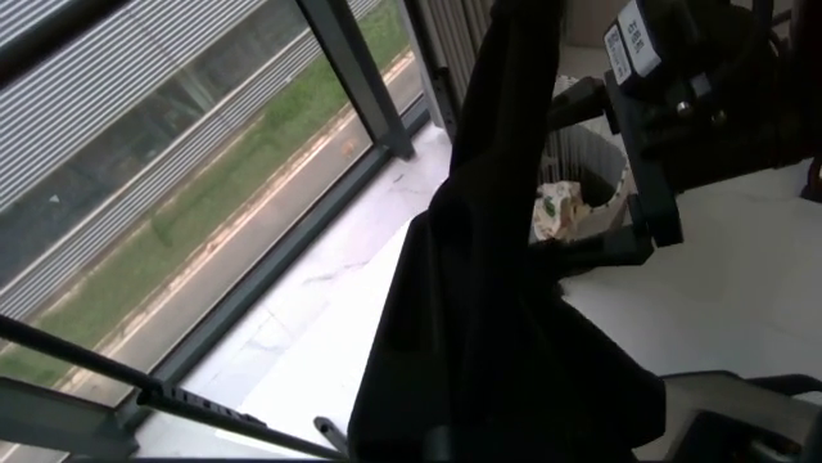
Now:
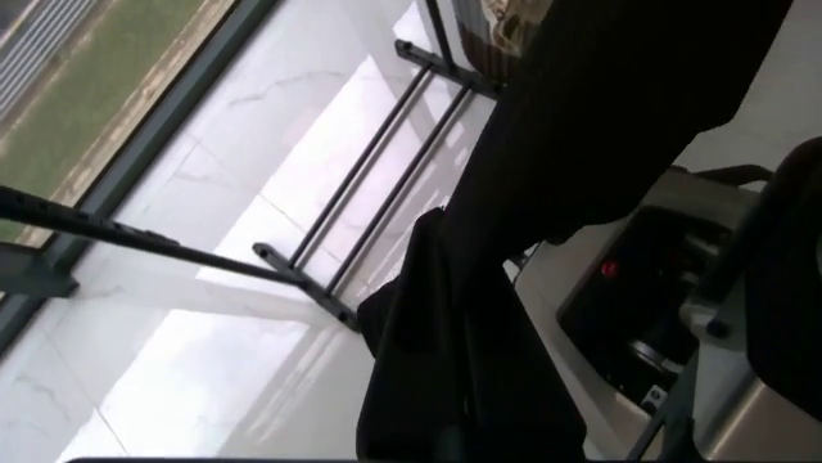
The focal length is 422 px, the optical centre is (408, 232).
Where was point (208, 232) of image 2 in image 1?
[271, 403]
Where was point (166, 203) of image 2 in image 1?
[236, 371]
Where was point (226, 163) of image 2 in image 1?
[295, 336]
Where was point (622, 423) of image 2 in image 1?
out of view
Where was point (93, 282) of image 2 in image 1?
[153, 445]
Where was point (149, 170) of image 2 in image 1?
[225, 337]
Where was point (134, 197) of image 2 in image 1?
[207, 363]
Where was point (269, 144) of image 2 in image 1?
[334, 320]
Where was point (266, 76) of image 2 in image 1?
[337, 261]
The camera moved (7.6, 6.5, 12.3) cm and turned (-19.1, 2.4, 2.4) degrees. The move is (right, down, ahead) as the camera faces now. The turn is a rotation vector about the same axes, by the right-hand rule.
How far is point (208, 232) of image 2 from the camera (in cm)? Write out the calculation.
In image 1: (271, 403)
Lens distortion: small
With the camera's turn undone = (271, 403) rotated by (19.1, -2.4, -2.4) degrees = (266, 261)
Disparity in x = 266 - 208 = 58 px
Pixels from centre = 266 - 408 = -142 px
Depth = (focal length * move right - pixels from centre * move ahead) / disparity = (422 * 7.6 - (-142) * 12.3) / 58 = (3207.2 - (-1746.6)) / 58 = 4953.8 / 58 = 85.4 cm
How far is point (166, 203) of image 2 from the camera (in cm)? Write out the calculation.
In image 1: (236, 371)
Lens distortion: small
With the camera's turn undone = (236, 371) rotated by (19.1, -2.4, -2.4) degrees = (228, 234)
Disparity in x = 228 - 166 = 62 px
Pixels from centre = 228 - 408 = -180 px
Depth = (focal length * move right - pixels from centre * move ahead) / disparity = (422 * 7.6 - (-180) * 12.3) / 62 = (3207.2 - (-2214)) / 62 = 5421.2 / 62 = 87.4 cm
